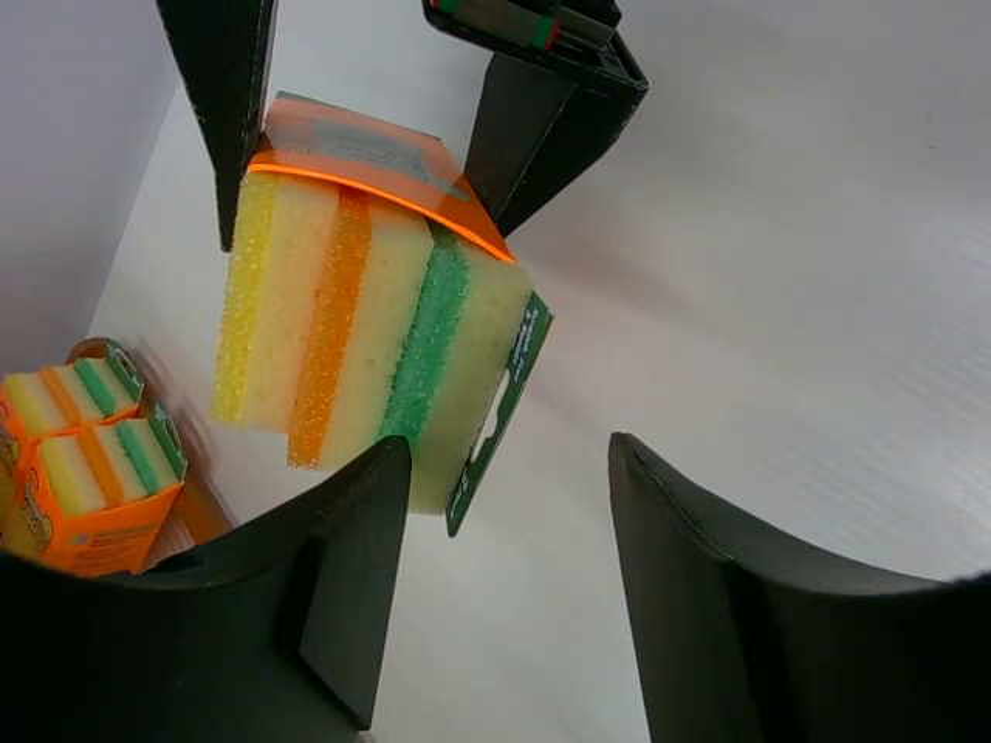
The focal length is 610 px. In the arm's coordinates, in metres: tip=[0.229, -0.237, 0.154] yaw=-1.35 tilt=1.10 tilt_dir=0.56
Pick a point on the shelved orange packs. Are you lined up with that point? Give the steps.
Shelved orange packs: pixel (85, 466)
Spot straight below the gripper: (683, 449)
Error right in the picture ≈ -0.387 m
Error up in the picture ≈ -0.013 m
Picture right, in the arm's axes = (cos(yaw), sin(yaw)) = (cos(-1.35), sin(-1.35)) = (0.219, -0.976)
Picture up, in the arm's axes = (-sin(yaw), cos(yaw)) = (0.976, 0.219)
Move = error right × picture right + error up × picture up = -0.387 × (0.219, -0.976) + (-0.013) × (0.976, 0.219) = (-0.097, 0.375) m
New position = tip + move = (0.229, -0.237) + (-0.097, 0.375) = (0.132, 0.138) m
Length of the move = √((-0.097)² + 0.375²) = 0.387 m
Lined up (within 0.02 m)? 0.387 ≥ 0.02, so no
